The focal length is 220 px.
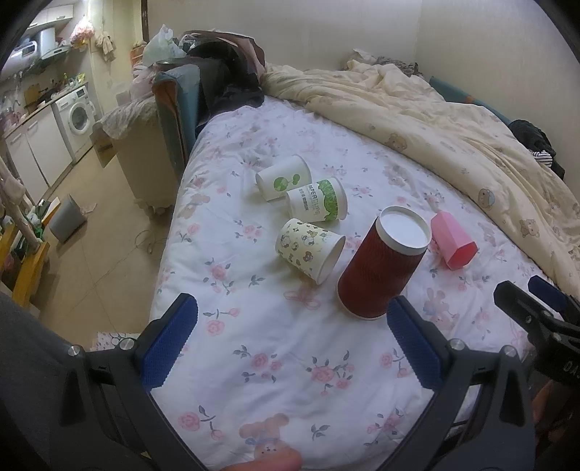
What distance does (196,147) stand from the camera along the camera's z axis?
49.3 cm

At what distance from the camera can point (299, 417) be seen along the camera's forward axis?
0.17 meters

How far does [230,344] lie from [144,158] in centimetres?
80.1

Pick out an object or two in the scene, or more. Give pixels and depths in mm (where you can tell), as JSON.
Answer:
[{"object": "floral bed sheet", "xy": [290, 362], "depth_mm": 214}, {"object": "pink faceted cup", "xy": [453, 241], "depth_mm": 292}, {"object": "yellow cartoon cup", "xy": [310, 250], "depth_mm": 256}, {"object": "dark red ribbed paper cup", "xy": [381, 268], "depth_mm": 206}, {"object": "grey bin", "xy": [67, 217]}, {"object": "rumpled cream duvet", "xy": [435, 120], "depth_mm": 695}]

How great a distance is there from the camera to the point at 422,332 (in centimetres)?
7.2

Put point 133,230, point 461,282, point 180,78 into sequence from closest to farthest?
1. point 461,282
2. point 180,78
3. point 133,230

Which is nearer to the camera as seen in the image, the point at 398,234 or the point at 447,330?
the point at 398,234

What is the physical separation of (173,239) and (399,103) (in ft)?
3.09

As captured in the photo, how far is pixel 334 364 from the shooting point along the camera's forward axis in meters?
0.21

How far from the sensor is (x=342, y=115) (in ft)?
2.06

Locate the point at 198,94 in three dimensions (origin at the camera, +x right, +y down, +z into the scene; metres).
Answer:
(-0.261, -0.390, 0.499)

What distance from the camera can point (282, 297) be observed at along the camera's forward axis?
0.880ft

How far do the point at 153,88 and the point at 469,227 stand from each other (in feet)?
2.52

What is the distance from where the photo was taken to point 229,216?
0.35m

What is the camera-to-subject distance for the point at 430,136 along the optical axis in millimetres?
506

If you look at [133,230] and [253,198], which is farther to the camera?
[133,230]

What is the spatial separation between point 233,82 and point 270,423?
1.26 meters

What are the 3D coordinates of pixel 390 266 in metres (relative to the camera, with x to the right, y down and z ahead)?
(0.094, 0.032, 0.197)
